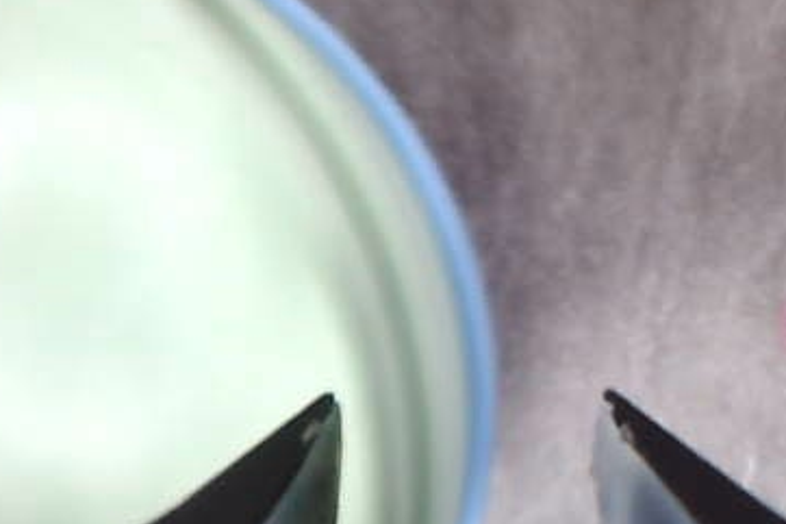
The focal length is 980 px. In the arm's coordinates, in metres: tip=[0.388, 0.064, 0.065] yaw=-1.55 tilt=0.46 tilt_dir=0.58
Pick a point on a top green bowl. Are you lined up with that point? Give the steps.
Top green bowl: at (20, 255)
Where the gripper would land: (536, 372)
Offset right in the picture ≈ -0.095 m
Offset up in the picture ≈ 0.021 m
Picture right, in the arm's axes = (cos(yaw), sin(yaw)) = (cos(-1.55), sin(-1.55)) = (0.021, -1.000)
Picture up, in the arm's axes = (-sin(yaw), cos(yaw)) = (1.000, 0.021)
Move = offset right * picture right + offset up * picture up = -0.095 * (0.021, -1.000) + 0.021 * (1.000, 0.021) = (0.019, 0.095) m
New position = tip + move = (0.388, 0.064) + (0.019, 0.095) = (0.407, 0.159) m
Length of the move = sqrt(0.019^2 + 0.095^2) = 0.097 m
Lined up (within 0.02 m)? 0.097 >= 0.02, so no
